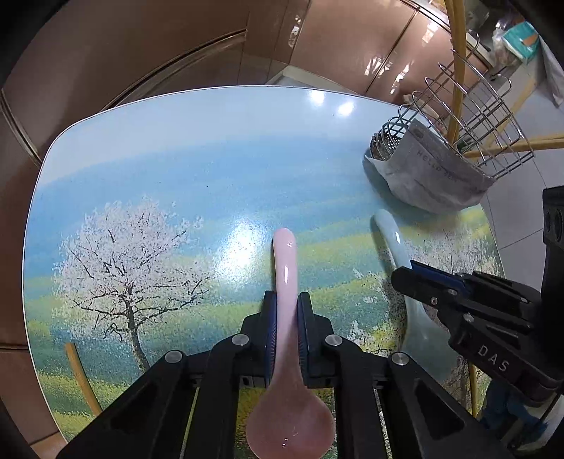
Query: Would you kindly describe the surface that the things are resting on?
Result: They are on a glossy tabletop decorated with a landscape of a blossoming tree, blue sky and green and yellow fields.
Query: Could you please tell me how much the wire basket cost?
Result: I can't tell what the wire basket cost from the photo.
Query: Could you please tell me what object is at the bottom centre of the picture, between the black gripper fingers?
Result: It is a pink spoon.
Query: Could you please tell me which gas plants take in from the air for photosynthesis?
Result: Plants take in carbon dioxide for photosynthesis.
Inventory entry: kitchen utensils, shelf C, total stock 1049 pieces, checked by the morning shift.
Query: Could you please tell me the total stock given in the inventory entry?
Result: 1049 pieces
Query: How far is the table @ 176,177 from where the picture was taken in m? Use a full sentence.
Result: The distance from the camera to the table @ 176,177 comes out to 0.140 meters.
